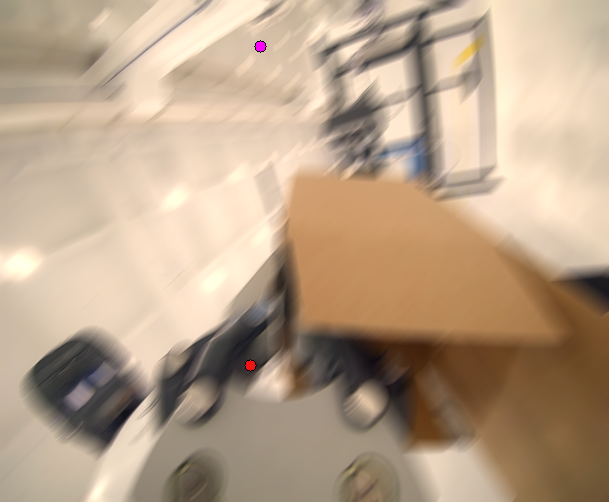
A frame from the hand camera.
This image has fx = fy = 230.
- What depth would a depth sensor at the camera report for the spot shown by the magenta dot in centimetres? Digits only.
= 476
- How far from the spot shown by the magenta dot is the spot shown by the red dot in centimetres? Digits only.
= 641
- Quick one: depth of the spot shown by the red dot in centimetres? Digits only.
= 9
